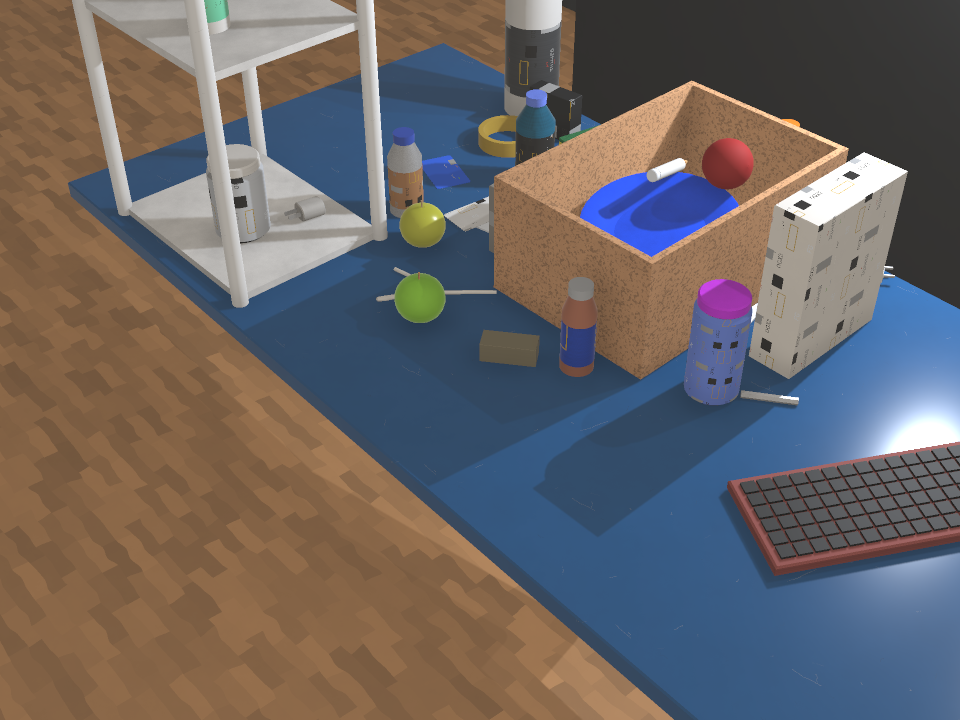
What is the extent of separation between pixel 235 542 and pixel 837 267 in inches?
54.42

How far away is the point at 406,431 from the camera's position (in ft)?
4.759

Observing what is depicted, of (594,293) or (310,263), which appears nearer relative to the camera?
(594,293)

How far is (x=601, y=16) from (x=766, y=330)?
109.9 cm

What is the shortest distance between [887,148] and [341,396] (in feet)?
3.463

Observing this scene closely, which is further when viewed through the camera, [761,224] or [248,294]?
[248,294]

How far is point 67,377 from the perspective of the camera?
9.199 ft

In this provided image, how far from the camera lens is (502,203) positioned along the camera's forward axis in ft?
5.152

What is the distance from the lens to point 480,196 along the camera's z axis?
1.847 metres

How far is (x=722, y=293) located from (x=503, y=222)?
12.38 inches

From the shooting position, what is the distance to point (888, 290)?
1.662m

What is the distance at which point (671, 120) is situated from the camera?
5.746ft

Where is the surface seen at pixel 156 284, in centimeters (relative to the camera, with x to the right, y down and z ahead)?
(-79.5, -18.5, 307.9)

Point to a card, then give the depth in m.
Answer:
[444,172], 1.899 m

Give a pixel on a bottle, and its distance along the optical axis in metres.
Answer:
(534,127), 1.801 metres

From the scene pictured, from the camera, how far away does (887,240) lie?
152.7cm

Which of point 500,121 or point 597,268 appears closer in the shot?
point 597,268

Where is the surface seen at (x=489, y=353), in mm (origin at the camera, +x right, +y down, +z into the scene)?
(12, -8, 1539)

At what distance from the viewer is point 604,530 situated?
132.9cm
